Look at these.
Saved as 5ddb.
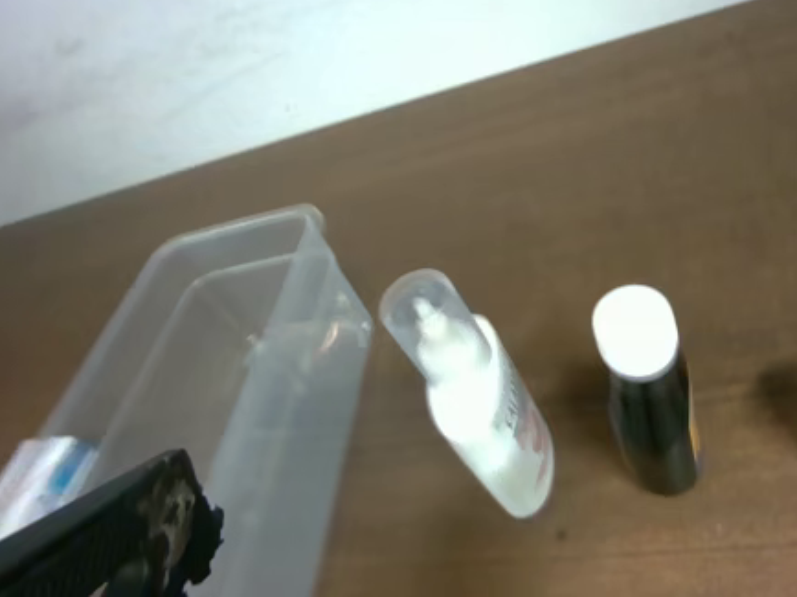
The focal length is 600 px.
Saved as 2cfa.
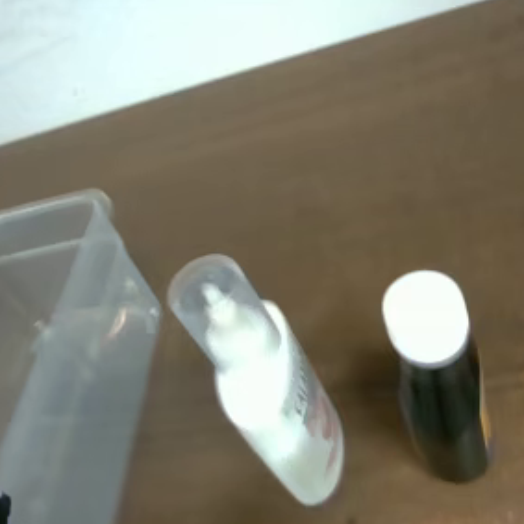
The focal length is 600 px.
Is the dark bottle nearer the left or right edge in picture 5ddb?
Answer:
Right.
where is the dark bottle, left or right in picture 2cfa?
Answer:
Right.
